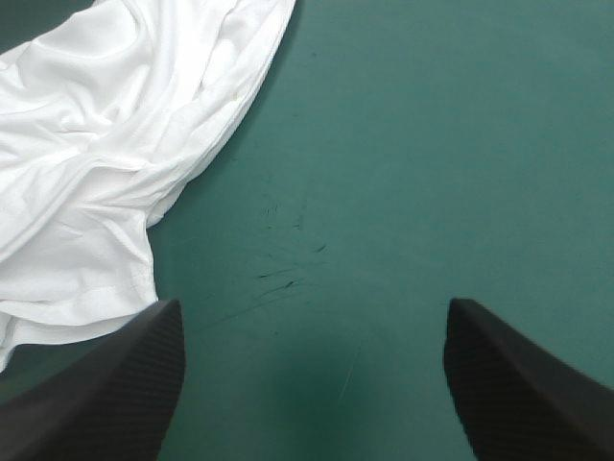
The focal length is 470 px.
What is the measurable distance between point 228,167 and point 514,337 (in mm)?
273

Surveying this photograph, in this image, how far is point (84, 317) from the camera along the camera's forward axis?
303 mm

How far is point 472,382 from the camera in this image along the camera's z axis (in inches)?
4.12

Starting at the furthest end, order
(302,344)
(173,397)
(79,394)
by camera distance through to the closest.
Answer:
(302,344) → (173,397) → (79,394)

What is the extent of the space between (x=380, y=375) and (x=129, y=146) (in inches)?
9.23

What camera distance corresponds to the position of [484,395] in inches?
3.89

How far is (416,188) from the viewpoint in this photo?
0.342 meters

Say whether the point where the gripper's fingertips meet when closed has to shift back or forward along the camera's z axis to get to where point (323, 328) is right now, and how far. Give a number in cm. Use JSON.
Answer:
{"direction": "forward", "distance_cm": 19.0}

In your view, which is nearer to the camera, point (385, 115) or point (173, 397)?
point (173, 397)

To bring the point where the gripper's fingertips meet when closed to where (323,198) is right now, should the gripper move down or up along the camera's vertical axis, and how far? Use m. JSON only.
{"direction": "up", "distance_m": 0.039}

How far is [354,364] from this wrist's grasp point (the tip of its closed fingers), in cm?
19.8

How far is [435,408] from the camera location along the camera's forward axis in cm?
29.9

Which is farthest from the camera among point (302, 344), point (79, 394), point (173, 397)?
point (302, 344)

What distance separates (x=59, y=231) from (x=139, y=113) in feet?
0.330

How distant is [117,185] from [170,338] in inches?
9.77

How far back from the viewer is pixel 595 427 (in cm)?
6.6

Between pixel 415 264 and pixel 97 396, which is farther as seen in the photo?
pixel 415 264

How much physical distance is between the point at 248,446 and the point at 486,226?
0.699 feet

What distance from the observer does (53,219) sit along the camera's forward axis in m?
0.327

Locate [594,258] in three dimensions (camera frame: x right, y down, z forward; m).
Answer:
(0.198, 0.035, 0.328)

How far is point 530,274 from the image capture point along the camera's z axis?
0.324m

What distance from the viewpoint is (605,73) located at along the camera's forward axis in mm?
371

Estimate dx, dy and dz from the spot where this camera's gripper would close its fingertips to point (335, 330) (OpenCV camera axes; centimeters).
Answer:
(1.8, 4.9, 19.0)

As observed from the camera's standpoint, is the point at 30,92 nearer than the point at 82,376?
No

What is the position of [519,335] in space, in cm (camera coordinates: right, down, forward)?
(4.4, 2.6, 9.8)

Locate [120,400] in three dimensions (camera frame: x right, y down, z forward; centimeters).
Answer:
(-3.3, 3.5, 8.6)

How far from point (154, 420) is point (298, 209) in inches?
9.40
